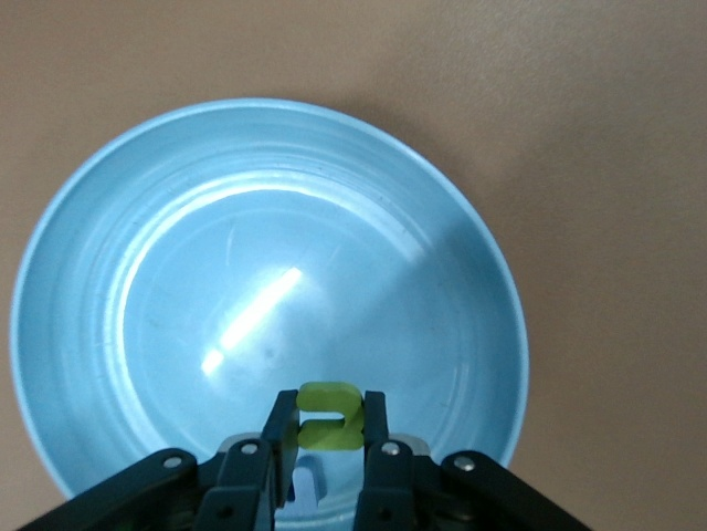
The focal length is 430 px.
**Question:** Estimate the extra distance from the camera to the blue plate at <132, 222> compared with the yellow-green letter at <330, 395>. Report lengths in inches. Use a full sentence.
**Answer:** From the camera, the blue plate at <132, 222> is more distant than the yellow-green letter at <330, 395> by 1.3 inches.

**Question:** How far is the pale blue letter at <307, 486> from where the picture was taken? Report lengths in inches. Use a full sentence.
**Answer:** The distance from the camera to the pale blue letter at <307, 486> is 7.3 inches.

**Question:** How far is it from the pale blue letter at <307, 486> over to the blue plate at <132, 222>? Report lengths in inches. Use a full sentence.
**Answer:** A straight line from the pale blue letter at <307, 486> to the blue plate at <132, 222> would be 5.3 inches long.

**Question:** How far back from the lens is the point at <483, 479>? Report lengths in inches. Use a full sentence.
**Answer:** The distance from the camera to the point at <483, 479> is 4.1 inches.

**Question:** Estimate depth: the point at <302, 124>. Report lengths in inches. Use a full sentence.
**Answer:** The point at <302, 124> has a depth from the camera of 5.9 inches.

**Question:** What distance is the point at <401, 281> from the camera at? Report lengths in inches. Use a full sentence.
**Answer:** The point at <401, 281> appears at a camera distance of 6.8 inches.

